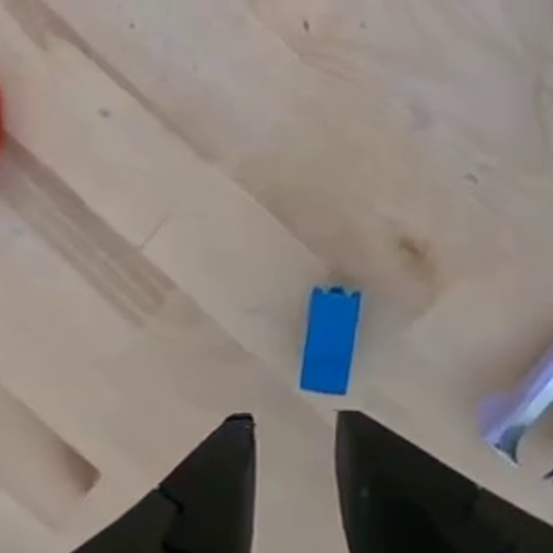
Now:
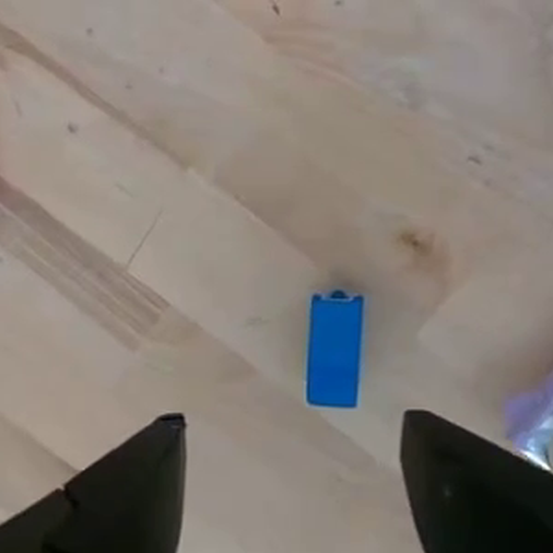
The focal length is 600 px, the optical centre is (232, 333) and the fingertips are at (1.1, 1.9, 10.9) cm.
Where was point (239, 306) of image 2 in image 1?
[242, 294]
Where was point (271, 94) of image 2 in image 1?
[294, 101]
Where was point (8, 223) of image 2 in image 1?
[31, 197]
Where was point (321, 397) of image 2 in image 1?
[314, 383]
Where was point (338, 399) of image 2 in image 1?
[329, 386]
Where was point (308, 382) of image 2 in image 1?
[303, 369]
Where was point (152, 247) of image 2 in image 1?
[167, 232]
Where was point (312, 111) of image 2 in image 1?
[330, 120]
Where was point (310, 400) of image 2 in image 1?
[303, 386]
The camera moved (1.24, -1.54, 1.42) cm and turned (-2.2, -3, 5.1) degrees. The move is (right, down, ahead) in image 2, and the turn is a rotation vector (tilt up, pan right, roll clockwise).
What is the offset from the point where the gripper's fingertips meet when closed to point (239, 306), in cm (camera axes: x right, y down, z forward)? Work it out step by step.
Match in image 1: (242, 294)
Lens distortion: small
Corrected for the turn = (242, 294) rotated by (2.2, 3, -5.1) degrees = (269, 269)
Parallax in y = 269 − 306 = -37 px
Pixels from centre = 269 − 333 = -64 px
Depth = (focal length × move down − pixels from centre × move ahead) / parallax = (600 × (-1.54) − (-64) × 1.42) / (-37) = (-924 − (-90.88)) / (-37) = -833.12 / (-37) = 22.5 cm
Right of the camera = (x − centre x) × depth / focal length = (239 − 232) × 22.5 / 600 = 0.3 cm
Down from the camera = (y − centre y) × depth / focal length = (306 − 333) × 22.5 / 600 = -1.0 cm
From the fingertips = (right, down, depth) − fingertips = (0.3, -1.0, 22.5) − (1.1, 1.9, 10.9) = (-0.8, -2.9, 11.6) cm
If I closed now, would that point be between the fingertips? no
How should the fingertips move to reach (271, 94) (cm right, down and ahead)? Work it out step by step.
Match in image 1: (294, 101)
Lens distortion: small
Corrected for the turn = (294, 101) rotated by (2.2, 3, -5.1) degrees = (305, 66)
Parallax in x = 305 − 271 = 34 px
Pixels from centre = 305 − 232 = 73 px
Depth = (focal length × move right − pixels from centre × move ahead) / parallax = (600 × 1.24 − 73 × 1.42) / 34 = (744 − 103.66) / 34 = 640.34 / 34 = 18.8 cm
Right of the camera = (x − centre x) × depth / focal length = (271 − 232) × 18.8 / 600 = 1.2 cm
Down from the camera = (y − centre y) × depth / focal length = (94 − 333) × 18.8 / 600 = -7.5 cm
From the fingertips = (right, down, depth) − fingertips = (1.2, -7.5, 18.8) − (1.1, 1.9, 10.9) = (0.1, -9.4, 7.9) cm
If I closed now, would that point be between the fingertips? no
